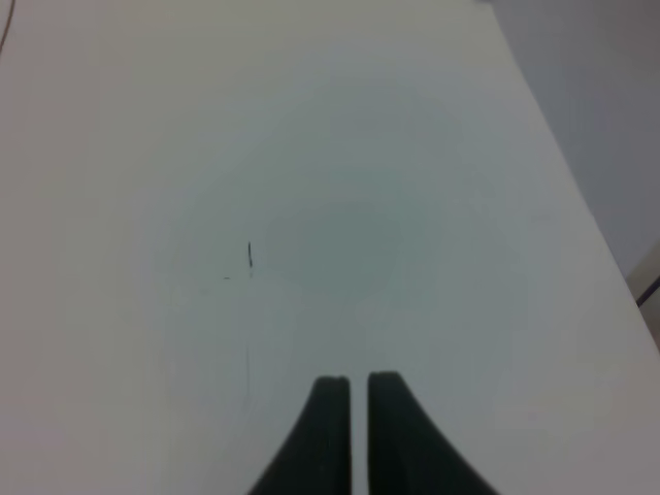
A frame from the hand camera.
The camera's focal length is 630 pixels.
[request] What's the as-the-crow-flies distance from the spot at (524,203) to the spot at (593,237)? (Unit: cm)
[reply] Around 6.1 centimeters.
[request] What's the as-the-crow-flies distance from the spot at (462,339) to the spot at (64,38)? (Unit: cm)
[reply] Around 44.5 centimeters.
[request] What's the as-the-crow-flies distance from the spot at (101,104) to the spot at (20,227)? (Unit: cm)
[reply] Around 14.2 centimeters.
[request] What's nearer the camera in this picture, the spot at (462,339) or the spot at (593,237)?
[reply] The spot at (462,339) is nearer.
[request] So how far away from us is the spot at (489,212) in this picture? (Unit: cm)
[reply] I'd say 51.7 centimeters.
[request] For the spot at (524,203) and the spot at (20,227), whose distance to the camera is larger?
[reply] The spot at (524,203).
